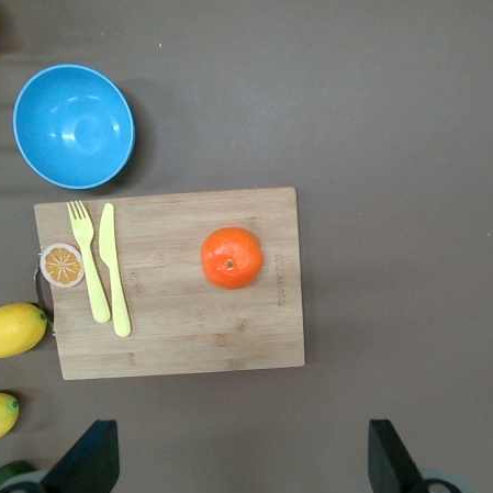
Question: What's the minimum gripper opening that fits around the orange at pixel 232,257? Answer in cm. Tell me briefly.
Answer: 7.1 centimetres, roughly.

